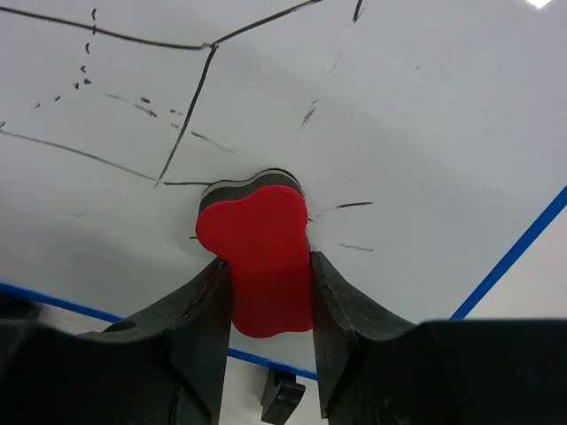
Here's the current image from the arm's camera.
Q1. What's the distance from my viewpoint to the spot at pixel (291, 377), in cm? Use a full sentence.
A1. From where the picture was taken, the spot at pixel (291, 377) is about 19.1cm away.

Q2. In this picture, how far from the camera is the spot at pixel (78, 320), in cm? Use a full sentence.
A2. The camera sees the spot at pixel (78, 320) at a depth of 18.5cm.

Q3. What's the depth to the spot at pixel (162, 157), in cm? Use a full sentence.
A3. The z-distance from the camera to the spot at pixel (162, 157) is 13.2cm.

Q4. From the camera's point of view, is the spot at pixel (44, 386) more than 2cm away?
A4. yes

